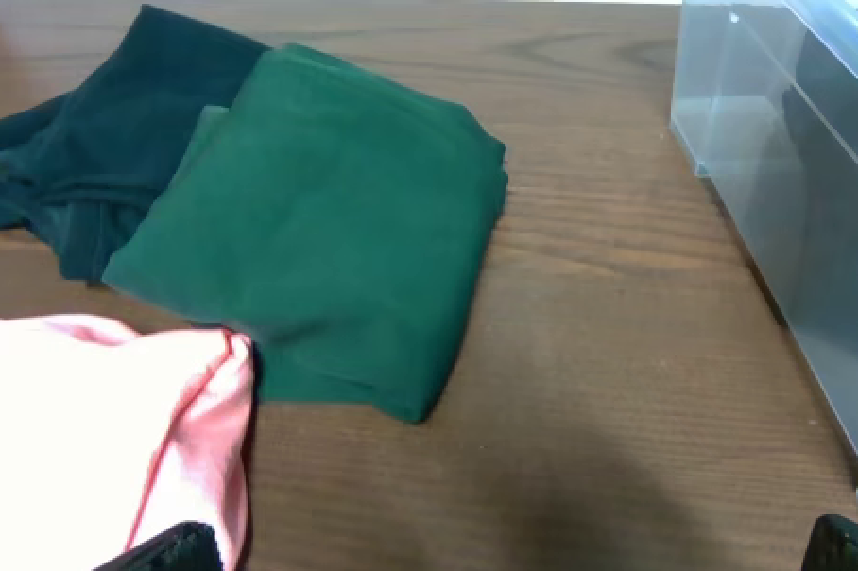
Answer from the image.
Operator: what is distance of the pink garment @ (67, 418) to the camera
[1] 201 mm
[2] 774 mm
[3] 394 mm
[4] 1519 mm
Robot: 1
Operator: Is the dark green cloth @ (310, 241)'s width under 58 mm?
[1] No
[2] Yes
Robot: 1
